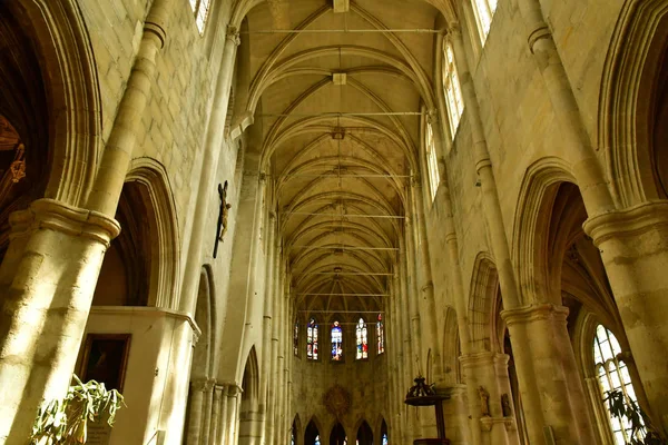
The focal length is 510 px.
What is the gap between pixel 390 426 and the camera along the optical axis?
97.8 feet

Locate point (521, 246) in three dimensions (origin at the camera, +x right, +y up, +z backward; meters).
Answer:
(3.36, -0.43, -9.16)

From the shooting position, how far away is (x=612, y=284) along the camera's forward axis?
19.1ft

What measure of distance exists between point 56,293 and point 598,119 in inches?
258

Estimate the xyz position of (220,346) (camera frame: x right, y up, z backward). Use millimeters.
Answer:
(-3286, -3609, -14891)

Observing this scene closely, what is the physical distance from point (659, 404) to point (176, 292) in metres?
6.67

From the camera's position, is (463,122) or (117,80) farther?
(463,122)

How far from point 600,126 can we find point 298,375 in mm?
31521

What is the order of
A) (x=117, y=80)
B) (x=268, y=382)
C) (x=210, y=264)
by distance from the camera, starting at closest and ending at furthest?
(x=117, y=80)
(x=210, y=264)
(x=268, y=382)

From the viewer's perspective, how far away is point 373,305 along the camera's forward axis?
38031 mm

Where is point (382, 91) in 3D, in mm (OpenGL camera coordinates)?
(1817, 4909, -19219)

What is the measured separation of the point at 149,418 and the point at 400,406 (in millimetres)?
20825

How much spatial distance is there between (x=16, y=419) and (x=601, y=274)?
43.0 feet

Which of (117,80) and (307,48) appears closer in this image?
(117,80)

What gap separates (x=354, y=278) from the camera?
36.2 m

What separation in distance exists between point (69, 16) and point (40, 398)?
3.87 metres

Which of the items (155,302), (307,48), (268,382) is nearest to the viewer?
(155,302)

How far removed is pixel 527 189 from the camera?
8.77 metres

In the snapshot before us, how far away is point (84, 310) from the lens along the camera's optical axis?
524 cm

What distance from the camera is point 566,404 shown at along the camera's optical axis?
7867 millimetres

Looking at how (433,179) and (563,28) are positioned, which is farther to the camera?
(433,179)

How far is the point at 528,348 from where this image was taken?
8555 mm

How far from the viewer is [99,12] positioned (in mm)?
6031
